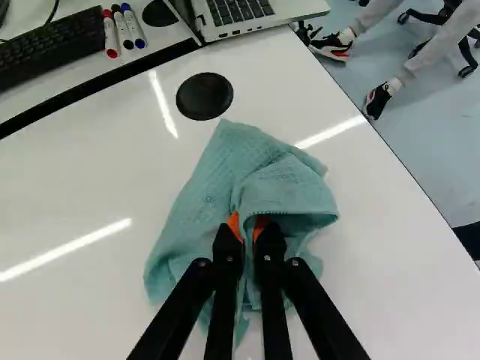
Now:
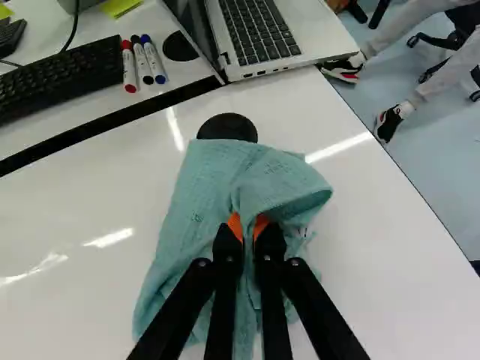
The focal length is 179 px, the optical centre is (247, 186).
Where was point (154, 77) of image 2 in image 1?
[133, 41]
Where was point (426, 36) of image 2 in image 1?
[416, 12]
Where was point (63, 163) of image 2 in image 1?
[52, 125]
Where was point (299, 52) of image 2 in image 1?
[272, 13]
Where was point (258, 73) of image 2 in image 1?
[233, 32]
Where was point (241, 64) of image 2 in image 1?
[216, 25]
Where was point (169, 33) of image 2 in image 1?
[148, 2]
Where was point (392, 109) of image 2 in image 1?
[381, 86]
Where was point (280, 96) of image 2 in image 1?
[255, 55]
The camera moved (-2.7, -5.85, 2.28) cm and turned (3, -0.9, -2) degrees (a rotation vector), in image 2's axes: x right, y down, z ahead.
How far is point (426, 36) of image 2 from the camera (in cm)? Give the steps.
Same point in image 1: (416, 12)
Lens distortion: too large to triangulate
Depth: about 132.1 cm
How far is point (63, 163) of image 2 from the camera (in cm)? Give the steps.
Same point in image 1: (52, 125)
Lens distortion: too large to triangulate
Depth: about 26.1 cm
